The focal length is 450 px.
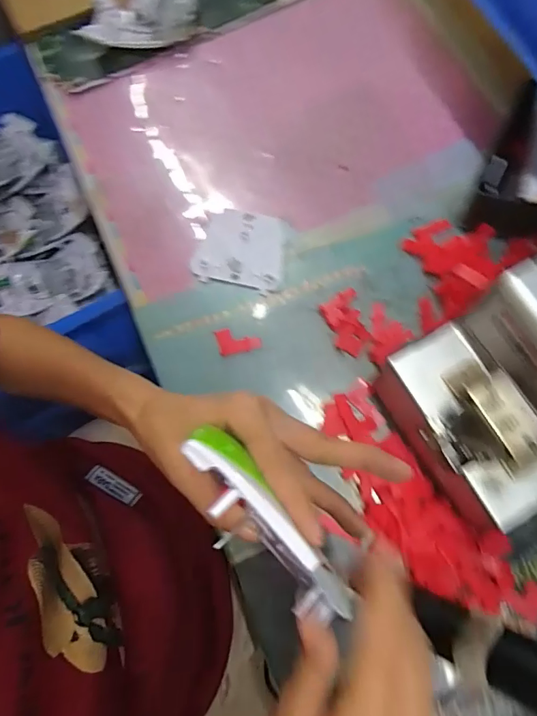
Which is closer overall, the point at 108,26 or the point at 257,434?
the point at 257,434

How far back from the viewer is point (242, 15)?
49.2cm

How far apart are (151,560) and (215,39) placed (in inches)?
21.39

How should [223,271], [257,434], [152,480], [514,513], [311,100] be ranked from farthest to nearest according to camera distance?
[152,480] → [311,100] → [223,271] → [514,513] → [257,434]

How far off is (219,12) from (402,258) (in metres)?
0.35

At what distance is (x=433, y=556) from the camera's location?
1.056 feet

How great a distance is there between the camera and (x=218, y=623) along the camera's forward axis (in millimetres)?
446

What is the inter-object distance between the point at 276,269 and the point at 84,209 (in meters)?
0.39

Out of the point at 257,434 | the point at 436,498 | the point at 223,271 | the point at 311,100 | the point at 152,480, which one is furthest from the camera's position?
the point at 152,480

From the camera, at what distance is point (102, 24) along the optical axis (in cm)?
47.4

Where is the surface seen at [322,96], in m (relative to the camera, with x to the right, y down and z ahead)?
(0.055, -0.264, 0.455)

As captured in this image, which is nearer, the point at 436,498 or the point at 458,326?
the point at 458,326

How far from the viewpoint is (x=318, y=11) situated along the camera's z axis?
486mm

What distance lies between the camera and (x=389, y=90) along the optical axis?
44.7 cm

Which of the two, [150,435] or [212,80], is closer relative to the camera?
[150,435]

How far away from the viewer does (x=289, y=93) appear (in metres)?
0.46

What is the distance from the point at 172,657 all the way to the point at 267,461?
0.31 metres

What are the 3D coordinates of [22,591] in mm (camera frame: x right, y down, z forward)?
(-140, 133, 256)

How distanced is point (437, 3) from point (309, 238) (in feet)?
0.94

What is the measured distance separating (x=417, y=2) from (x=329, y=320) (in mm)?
361

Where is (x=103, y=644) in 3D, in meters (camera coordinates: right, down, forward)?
(-0.110, 0.191, 0.301)

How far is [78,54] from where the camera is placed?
488mm

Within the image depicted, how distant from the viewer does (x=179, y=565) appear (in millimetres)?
452
